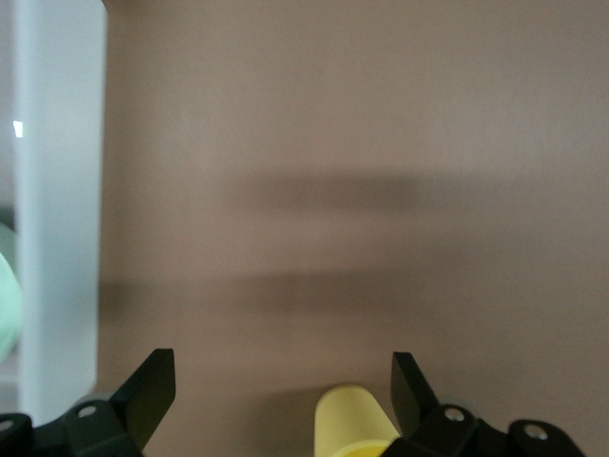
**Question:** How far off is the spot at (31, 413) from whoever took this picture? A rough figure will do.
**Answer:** 20 cm

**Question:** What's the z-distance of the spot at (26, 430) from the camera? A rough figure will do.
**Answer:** 10 cm

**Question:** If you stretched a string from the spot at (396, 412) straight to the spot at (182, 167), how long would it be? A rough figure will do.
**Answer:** 22 cm

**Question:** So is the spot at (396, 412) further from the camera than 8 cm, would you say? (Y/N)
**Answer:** Y

